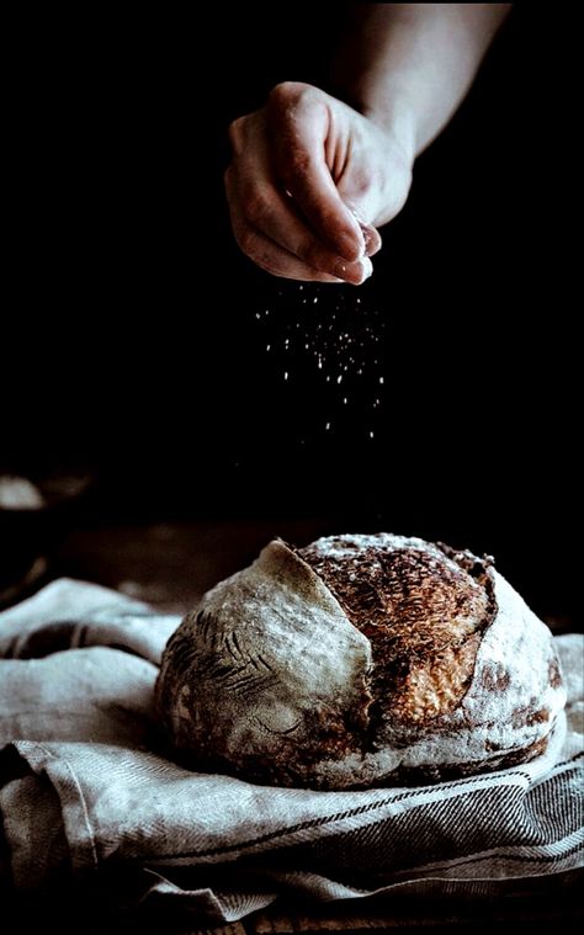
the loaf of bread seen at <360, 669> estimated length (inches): 8
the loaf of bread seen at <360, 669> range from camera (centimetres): 80
